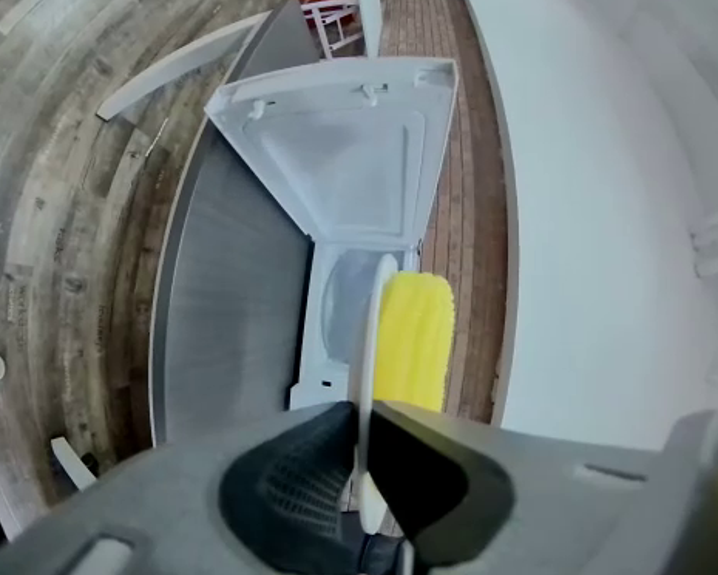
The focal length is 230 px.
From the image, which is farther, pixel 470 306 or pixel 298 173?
pixel 470 306

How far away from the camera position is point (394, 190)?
0.312 metres

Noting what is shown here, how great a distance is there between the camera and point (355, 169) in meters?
0.278

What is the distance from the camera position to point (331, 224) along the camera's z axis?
44.3 cm

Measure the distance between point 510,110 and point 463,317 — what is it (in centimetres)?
103.1

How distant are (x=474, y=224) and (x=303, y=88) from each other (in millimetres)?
972

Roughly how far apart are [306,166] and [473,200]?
0.937 m

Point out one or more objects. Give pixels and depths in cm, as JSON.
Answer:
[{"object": "corn", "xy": [416, 340], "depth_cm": 13.1}]

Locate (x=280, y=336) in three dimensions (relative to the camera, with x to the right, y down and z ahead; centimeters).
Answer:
(-15.4, 9.5, 43.6)

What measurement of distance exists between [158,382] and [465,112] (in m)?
1.546

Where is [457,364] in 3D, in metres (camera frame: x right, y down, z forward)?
(0.413, 0.319, 0.901)

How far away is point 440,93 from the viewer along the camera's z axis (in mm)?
154

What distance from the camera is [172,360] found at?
201 mm

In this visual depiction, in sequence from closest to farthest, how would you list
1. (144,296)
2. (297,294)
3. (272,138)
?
(272,138) → (297,294) → (144,296)

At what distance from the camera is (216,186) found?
0.240 m

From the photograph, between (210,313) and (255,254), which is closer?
(210,313)

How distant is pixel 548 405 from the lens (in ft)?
2.311

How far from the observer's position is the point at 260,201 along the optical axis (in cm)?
32.9
